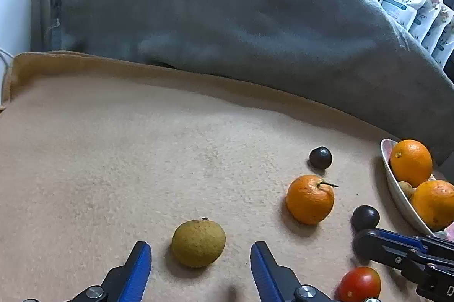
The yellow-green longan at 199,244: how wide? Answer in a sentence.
The yellow-green longan at 199,244 measures 28 mm across.
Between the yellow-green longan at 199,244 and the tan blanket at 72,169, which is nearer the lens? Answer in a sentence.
In the depth comparison of the tan blanket at 72,169 and the yellow-green longan at 199,244, the closer one is the yellow-green longan.
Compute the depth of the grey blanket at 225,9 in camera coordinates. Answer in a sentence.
The distance between the lens and the grey blanket at 225,9 is 187 mm.
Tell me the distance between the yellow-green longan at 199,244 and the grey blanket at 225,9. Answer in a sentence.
The real-world distance between the yellow-green longan at 199,244 and the grey blanket at 225,9 is approximately 220 mm.
